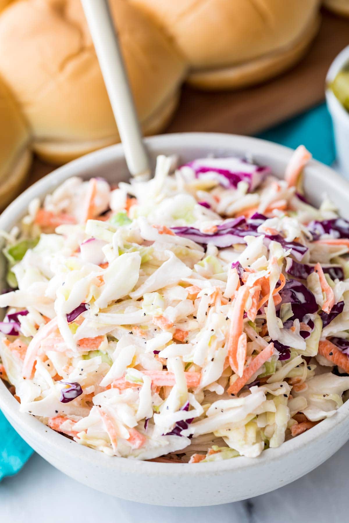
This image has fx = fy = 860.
### Distance of the teal cloth napkin located at (307, 134) from the lens, in inches? Digits only.
20.9

### Does the gap between the lens and the shredded carrot located at (236, 326) exceed 8 inches? Yes or no?
yes

### is the shredded purple cabbage located at (238, 235) more distant from the lens than point (183, 104)
Yes or no?
no

### How far into the scene is point (160, 406), counting from the camera, in inches? Digits only.
13.7

### Guess how far point (334, 81) is from the lens. (Unit: inches) Digits only.
18.8

### Please determine how far apart point (334, 81) and the teal cloth napkin located at (307, 134) are. (Unit: inches) Digits only.
2.3

